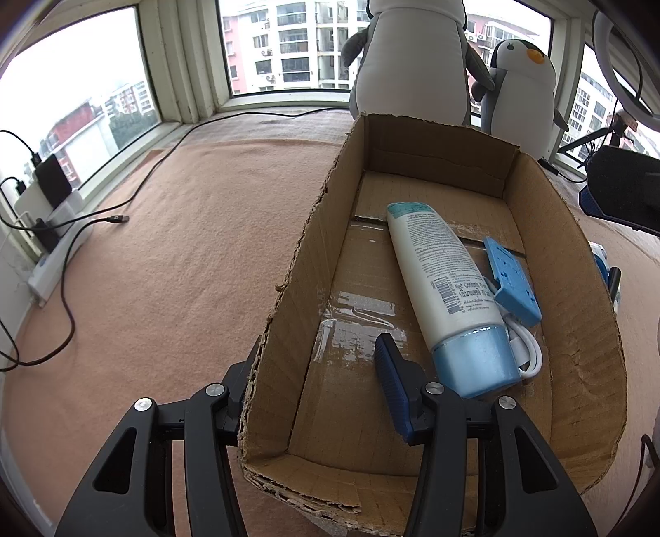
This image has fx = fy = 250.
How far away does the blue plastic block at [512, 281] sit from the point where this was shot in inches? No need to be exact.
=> 5 in
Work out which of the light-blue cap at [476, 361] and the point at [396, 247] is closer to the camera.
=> the light-blue cap at [476, 361]
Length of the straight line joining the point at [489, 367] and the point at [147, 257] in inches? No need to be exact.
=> 10 in
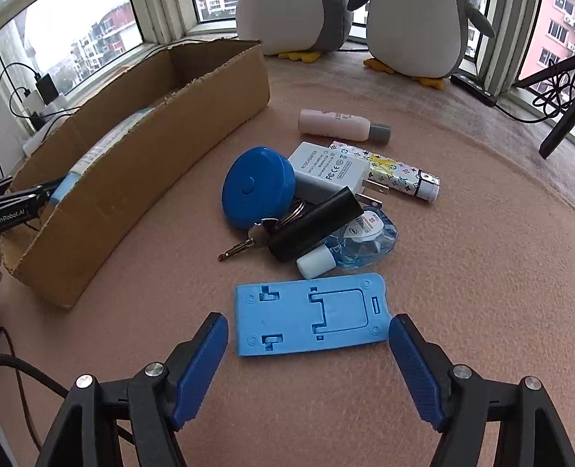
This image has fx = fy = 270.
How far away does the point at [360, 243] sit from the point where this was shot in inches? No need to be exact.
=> 5 in
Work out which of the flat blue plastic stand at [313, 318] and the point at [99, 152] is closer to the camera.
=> the flat blue plastic stand at [313, 318]
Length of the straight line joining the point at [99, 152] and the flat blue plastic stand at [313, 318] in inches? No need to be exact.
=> 9 in
